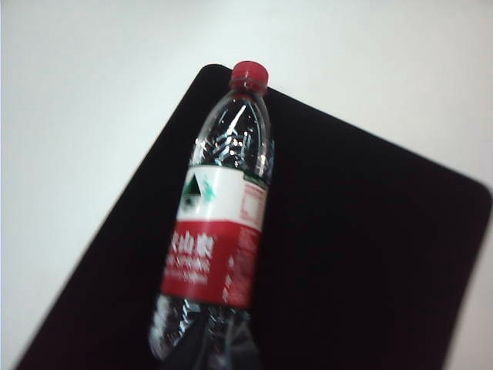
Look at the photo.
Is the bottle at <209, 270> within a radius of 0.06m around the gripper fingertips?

Nope

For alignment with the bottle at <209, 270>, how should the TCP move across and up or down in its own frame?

Left 0.019m and down 0.073m

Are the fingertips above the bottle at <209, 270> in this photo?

Nope

